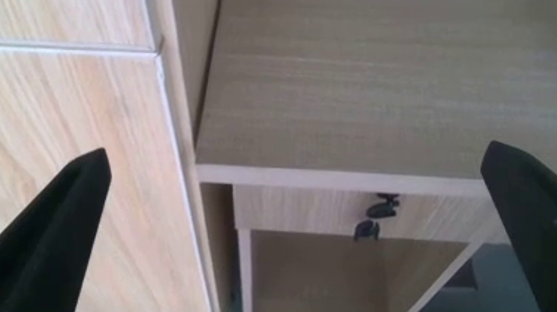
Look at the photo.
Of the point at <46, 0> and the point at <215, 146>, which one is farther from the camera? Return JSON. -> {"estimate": "point at <215, 146>"}
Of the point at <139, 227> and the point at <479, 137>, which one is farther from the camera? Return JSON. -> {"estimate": "point at <139, 227>"}
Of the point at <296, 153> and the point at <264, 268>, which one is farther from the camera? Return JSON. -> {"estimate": "point at <264, 268>"}
